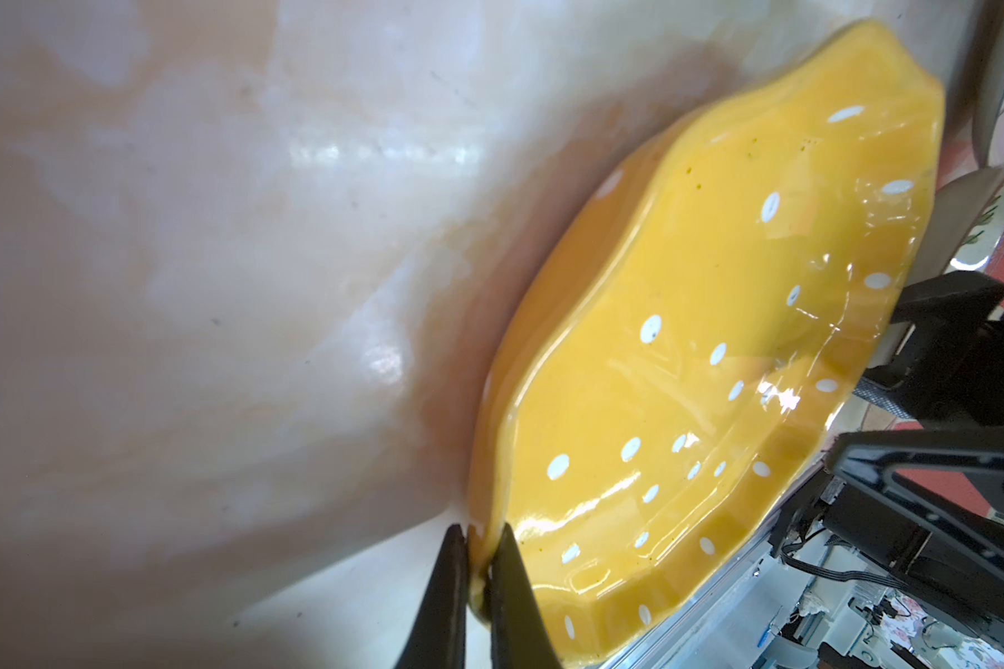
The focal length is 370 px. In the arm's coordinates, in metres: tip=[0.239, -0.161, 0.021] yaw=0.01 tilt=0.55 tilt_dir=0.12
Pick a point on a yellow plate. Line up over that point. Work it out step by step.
Yellow plate: pixel (695, 328)
Spot straight below the gripper: (448, 504)
Offset right in the image ≈ 0.081 m
Offset up in the image ≈ 0.037 m
Image right, in the arm's axes = (cos(yaw), sin(yaw)) = (cos(0.01), sin(0.01)) = (1.000, 0.010)
Image up, in the arm's axes = (-sin(yaw), cos(yaw)) = (-0.010, 1.000)
Move = offset right · image right + offset up · image up = 0.081 · (1.000, 0.010) + 0.037 · (-0.010, 1.000) = (0.081, 0.038) m
New position = tip + move = (0.239, -0.161) + (0.081, 0.038) = (0.320, -0.123) m
Distance to move = √(0.081² + 0.038²) = 0.089 m
Lined up already (within 0.02 m)? 0.089 ≥ 0.02, so no
